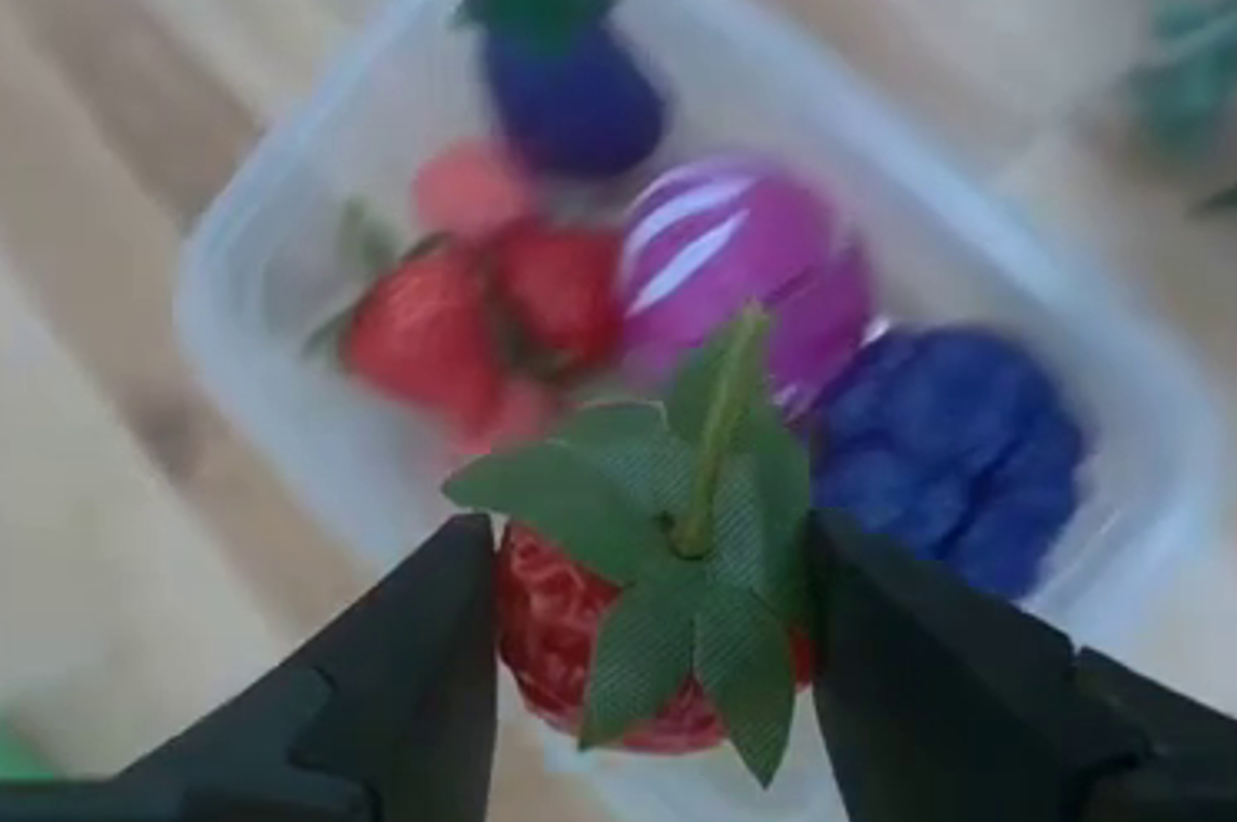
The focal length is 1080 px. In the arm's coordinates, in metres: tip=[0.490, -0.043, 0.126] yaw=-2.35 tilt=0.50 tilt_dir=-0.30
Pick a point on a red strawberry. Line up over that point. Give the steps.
Red strawberry: at (625, 634)
Spot straight below the gripper: (653, 551)
Gap right in the picture ≈ 0.000 m
Gap up in the picture ≈ -0.006 m
Picture right, in the arm's axes = (cos(yaw), sin(yaw)) = (cos(-2.35), sin(-2.35)) = (-0.703, -0.711)
Picture up, in the arm's axes = (-sin(yaw), cos(yaw)) = (0.711, -0.703)
Move = gap right · picture right + gap up · picture up = 0.000 · (-0.703, -0.711) + (-0.006) · (0.711, -0.703) = (-0.004, 0.004) m
Goal = tip + move = (0.490, -0.043) + (-0.004, 0.004) = (0.486, -0.039) m
Distance to move = √((-0.004)² + 0.004²) = 0.006 m
Lined up before the move (within 0.02 m)? 0.006 < 0.02, so yes
